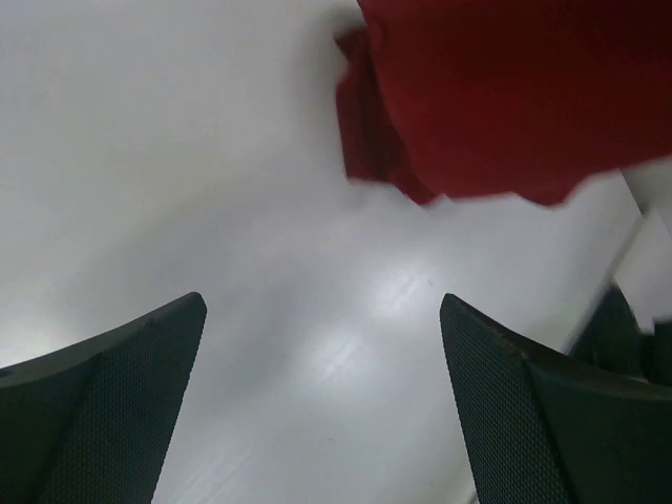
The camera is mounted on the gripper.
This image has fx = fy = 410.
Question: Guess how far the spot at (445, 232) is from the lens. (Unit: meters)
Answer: 0.427 m.

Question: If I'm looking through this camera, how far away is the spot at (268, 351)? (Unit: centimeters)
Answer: 31.6 cm.

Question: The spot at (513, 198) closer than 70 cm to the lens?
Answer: Yep.

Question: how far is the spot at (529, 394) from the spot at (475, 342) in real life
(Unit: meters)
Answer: 0.033 m.

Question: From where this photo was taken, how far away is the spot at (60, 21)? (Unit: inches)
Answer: 10.5 in.

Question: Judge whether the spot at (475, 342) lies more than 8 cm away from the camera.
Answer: Yep.

